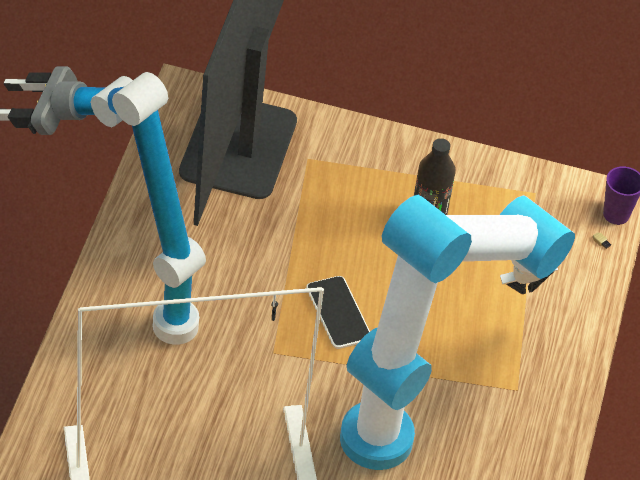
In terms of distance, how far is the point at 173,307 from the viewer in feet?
12.735

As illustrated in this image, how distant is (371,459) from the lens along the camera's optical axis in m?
3.784

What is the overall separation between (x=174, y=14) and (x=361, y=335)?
1.940m

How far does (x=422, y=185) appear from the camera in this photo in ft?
13.282

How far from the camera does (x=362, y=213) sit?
4.152m

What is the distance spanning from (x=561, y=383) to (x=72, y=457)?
82.3cm

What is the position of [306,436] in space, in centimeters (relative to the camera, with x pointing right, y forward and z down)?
(-2.2, 382.5, 31.7)

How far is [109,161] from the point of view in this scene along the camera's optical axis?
541.0cm

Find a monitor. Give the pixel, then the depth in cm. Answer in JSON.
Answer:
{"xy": [238, 112], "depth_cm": 409.4}

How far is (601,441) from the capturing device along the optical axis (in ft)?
16.482

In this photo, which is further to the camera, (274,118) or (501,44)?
(501,44)

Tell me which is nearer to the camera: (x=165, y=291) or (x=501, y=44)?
(x=165, y=291)

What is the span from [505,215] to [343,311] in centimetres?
46.3

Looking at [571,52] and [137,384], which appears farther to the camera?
[571,52]

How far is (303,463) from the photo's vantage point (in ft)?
12.436

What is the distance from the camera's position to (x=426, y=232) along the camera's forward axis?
11.315ft

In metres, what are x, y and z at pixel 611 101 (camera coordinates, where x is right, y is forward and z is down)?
(0.696, 5.664, -0.330)

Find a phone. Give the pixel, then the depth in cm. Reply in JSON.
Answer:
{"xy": [339, 312], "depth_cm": 399.6}

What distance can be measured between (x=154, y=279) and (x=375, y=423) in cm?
50.7
